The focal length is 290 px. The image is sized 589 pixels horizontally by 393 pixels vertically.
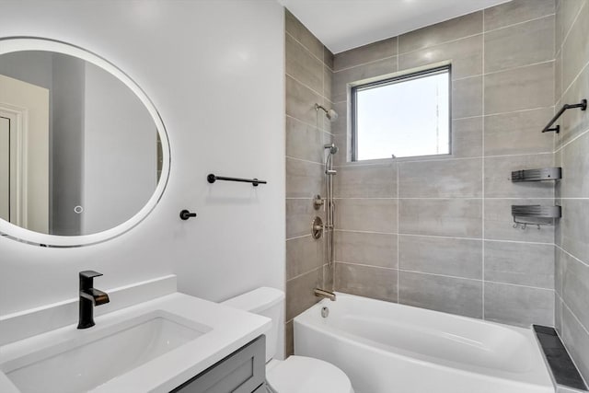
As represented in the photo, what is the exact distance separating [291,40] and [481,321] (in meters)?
2.50

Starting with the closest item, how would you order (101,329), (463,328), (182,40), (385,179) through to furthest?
(101,329) → (182,40) → (463,328) → (385,179)

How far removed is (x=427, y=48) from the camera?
7.72 ft

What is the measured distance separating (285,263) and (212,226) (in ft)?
2.48

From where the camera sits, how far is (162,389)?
66 cm

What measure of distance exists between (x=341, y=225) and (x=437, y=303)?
1005mm

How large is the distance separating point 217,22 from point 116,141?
0.89m

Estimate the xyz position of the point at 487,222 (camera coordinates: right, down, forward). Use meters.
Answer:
(1.42, 0.19, 2.11)

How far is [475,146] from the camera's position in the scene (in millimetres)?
2154

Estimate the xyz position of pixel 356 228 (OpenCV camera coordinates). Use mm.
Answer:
(573, 297, 2645)

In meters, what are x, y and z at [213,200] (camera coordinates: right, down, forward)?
(-0.43, 0.02, 1.54)

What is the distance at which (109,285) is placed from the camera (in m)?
1.09

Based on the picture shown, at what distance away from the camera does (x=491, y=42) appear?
6.92 ft

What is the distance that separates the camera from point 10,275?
2.85ft

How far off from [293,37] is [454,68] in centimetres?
128

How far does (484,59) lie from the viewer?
2.13m

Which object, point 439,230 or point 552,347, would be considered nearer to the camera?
point 552,347

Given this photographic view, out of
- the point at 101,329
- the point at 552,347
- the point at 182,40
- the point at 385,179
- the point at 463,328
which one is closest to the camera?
the point at 101,329

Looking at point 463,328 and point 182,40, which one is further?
point 463,328

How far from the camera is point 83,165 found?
3.51 ft

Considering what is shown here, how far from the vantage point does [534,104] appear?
1.97 m

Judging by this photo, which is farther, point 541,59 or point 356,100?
point 356,100

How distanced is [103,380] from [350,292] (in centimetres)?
212
